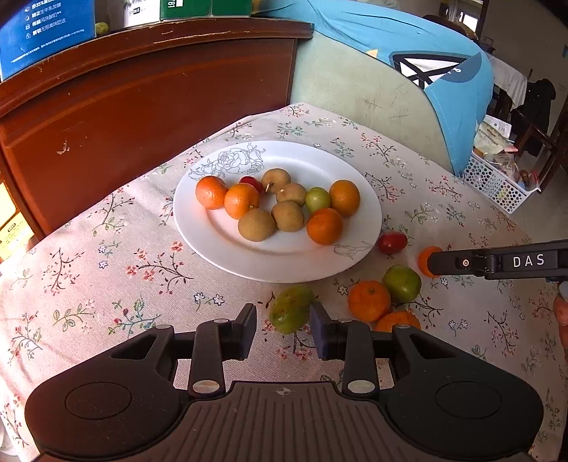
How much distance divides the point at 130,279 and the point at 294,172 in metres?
0.20

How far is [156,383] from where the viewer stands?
0.06 m

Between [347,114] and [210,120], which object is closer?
[210,120]

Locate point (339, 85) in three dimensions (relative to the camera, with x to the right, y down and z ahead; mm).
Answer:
(90, -265, 376)

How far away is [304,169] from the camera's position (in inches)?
11.76

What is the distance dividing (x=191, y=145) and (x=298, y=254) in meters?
0.23

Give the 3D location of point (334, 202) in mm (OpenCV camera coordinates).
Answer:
(45, -39, 237)

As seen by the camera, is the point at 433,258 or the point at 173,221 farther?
the point at 173,221

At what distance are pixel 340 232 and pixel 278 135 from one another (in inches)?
7.69

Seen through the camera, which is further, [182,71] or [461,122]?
[461,122]

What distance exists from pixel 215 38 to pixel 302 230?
242mm

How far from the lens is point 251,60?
30.6cm

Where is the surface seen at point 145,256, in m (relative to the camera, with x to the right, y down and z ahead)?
(-0.119, 0.010, 0.205)

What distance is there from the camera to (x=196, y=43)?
0.22 meters

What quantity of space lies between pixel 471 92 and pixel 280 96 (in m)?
0.31

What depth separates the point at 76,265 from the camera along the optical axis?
186 mm

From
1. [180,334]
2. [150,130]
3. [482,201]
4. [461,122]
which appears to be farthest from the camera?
[482,201]

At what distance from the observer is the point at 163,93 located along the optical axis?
0.24m

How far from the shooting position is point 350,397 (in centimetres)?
5.5

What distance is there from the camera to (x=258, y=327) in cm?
17.9

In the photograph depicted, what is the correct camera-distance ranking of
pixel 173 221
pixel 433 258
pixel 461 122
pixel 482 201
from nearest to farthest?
pixel 433 258, pixel 173 221, pixel 461 122, pixel 482 201

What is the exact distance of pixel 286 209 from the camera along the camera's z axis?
22.1cm

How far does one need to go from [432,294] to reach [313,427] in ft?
0.69
